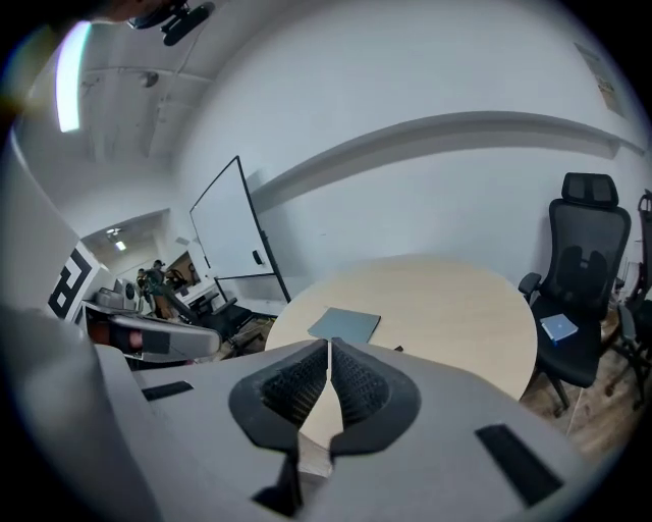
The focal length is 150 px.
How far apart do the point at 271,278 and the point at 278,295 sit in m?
0.220

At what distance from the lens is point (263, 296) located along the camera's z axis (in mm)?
1978

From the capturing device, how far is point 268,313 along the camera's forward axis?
2.087 metres

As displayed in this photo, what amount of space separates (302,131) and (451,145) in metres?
0.962

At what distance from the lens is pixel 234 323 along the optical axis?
1282 millimetres

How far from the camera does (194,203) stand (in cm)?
181.0

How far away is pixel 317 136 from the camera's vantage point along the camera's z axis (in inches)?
33.26

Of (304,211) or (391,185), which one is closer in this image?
(391,185)

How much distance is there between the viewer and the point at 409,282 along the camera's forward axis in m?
0.660

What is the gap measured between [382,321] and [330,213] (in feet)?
2.879

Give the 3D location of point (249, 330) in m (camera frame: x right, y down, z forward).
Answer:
(-1.164, 1.039, 2.017)

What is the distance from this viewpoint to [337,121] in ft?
2.495

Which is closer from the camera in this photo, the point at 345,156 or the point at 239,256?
the point at 345,156

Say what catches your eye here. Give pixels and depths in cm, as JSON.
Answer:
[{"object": "round table", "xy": [458, 306], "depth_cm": 41.4}]

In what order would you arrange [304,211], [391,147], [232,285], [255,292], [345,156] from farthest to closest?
[232,285] → [255,292] → [304,211] → [345,156] → [391,147]

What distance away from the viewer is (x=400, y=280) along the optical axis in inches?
27.42

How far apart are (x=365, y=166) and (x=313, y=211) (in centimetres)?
51.7

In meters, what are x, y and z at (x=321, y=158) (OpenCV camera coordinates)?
(-0.045, -0.705, 0.951)
